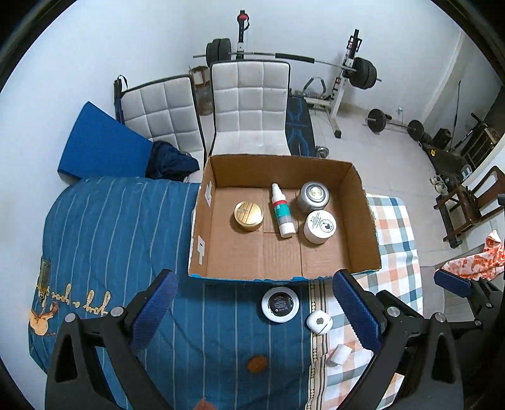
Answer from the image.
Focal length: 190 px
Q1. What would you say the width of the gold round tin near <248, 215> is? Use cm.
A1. Approx. 6.4 cm.

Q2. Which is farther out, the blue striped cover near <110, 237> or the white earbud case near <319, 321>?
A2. The blue striped cover.

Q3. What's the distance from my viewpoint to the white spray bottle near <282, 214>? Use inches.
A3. Approx. 16.8 in.

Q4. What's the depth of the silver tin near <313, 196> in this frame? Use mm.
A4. Approx. 417 mm.

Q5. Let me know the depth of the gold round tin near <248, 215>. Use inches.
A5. Approx. 16.5 in.

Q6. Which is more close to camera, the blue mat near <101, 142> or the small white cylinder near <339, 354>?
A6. The small white cylinder.

